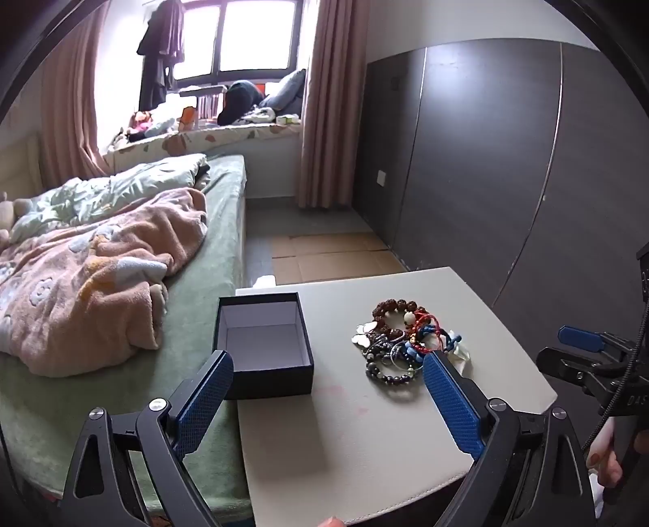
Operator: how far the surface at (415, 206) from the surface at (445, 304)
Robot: About 87.0 centimetres.
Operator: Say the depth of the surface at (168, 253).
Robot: About 41.3 centimetres.
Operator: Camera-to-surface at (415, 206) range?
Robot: About 113.8 centimetres.
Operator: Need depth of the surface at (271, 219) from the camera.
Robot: About 164.4 centimetres.
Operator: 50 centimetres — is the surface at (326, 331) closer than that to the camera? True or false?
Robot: True.
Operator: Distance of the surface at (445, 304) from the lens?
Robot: About 40.5 centimetres.
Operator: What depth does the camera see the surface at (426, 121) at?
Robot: About 91.0 centimetres.
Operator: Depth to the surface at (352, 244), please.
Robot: About 145.8 centimetres.
